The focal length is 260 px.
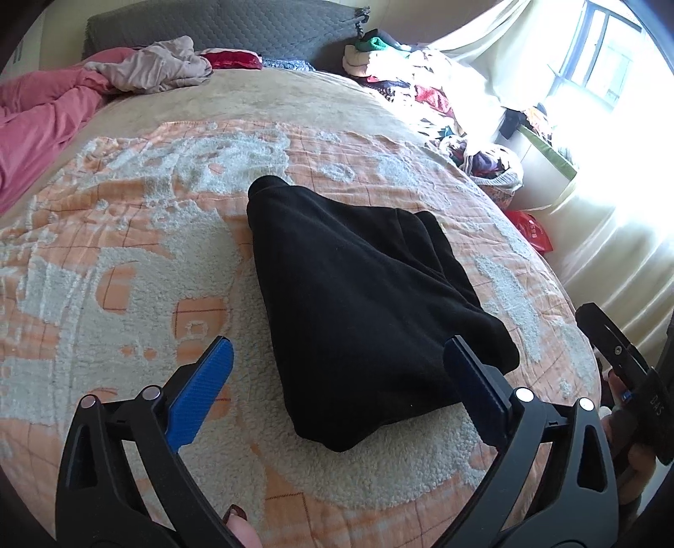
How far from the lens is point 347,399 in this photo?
0.123 metres

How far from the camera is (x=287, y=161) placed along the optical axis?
399 mm

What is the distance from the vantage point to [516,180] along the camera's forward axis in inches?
47.03

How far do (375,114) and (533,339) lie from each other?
828 mm

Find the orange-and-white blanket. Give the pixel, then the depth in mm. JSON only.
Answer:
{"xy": [126, 261], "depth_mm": 200}

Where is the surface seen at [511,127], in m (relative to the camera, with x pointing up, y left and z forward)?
(1.024, -1.272, 1.362)

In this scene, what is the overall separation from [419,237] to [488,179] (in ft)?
4.405

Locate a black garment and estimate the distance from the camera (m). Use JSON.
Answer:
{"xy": [362, 295], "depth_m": 0.176}

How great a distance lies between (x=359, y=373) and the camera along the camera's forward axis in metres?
0.130

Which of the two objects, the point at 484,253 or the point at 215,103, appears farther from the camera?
the point at 215,103

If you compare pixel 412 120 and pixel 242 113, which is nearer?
pixel 242 113

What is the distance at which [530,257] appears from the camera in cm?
41.0

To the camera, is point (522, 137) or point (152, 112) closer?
point (152, 112)

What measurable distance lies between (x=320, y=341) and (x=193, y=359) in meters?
0.109

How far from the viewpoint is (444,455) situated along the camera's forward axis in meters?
0.161

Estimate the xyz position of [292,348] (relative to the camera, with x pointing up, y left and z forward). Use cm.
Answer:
(-4.8, 2.6, 14.8)

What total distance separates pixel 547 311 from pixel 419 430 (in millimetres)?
326

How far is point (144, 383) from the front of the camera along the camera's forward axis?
142 millimetres

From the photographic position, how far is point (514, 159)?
1243mm
